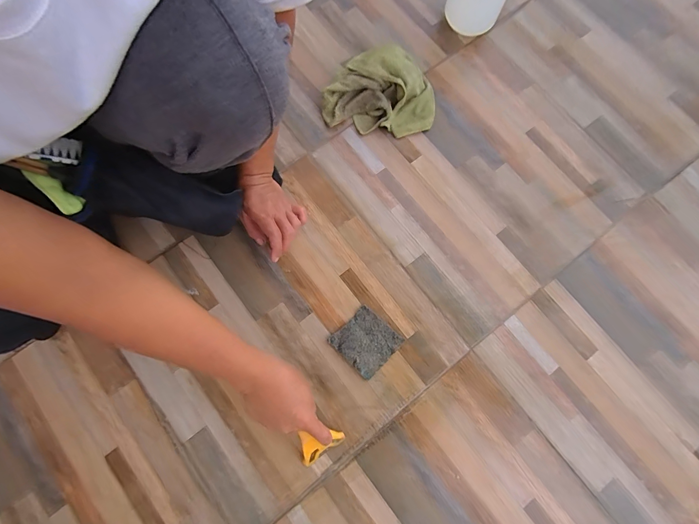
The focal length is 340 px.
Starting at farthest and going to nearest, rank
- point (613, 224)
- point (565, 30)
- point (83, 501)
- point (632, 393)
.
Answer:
1. point (565, 30)
2. point (613, 224)
3. point (632, 393)
4. point (83, 501)

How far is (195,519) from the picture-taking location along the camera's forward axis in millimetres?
444

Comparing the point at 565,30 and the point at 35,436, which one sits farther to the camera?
the point at 565,30

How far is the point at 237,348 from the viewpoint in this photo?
35.7cm

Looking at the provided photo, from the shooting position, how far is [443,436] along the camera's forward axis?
0.47 meters

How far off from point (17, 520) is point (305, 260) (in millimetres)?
495

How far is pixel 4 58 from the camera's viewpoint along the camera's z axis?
0.17m

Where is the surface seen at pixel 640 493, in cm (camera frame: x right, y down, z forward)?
(39.5, 31.4, 46.2)

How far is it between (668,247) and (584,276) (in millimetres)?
149

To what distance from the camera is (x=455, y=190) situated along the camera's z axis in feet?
1.82

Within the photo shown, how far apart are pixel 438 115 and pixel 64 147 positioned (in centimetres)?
52.3

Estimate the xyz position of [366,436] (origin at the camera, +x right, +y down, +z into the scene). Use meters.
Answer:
(0.024, 0.241, 0.471)

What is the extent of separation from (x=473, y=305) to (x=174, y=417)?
1.492 feet

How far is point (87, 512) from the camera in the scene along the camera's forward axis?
0.44 metres

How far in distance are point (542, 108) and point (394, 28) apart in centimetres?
30.2

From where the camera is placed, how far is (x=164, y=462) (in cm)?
45.6

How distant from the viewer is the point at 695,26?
0.61 m

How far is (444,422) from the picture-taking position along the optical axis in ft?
1.57

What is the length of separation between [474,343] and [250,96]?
0.44 m

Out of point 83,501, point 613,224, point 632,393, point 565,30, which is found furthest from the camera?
point 565,30

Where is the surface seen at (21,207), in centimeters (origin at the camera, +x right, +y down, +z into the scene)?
(-23.6, -3.9, 24.5)

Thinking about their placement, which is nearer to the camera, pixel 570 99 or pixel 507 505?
pixel 507 505

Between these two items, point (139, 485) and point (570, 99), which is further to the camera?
point (570, 99)
